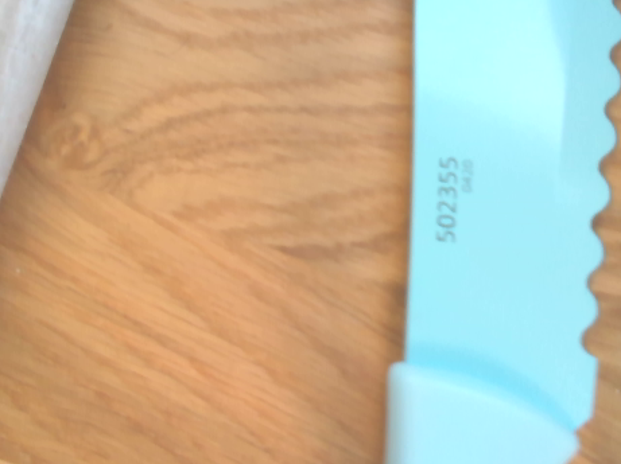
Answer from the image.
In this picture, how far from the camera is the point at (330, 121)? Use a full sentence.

Looking through the camera, the point at (330, 121) is about 16.1 centimetres away.

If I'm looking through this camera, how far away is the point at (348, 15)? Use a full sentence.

The point at (348, 15) sits 16.0 centimetres from the camera.

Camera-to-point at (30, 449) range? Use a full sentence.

The estimated depth of the point at (30, 449) from the camera is 16.6 centimetres.

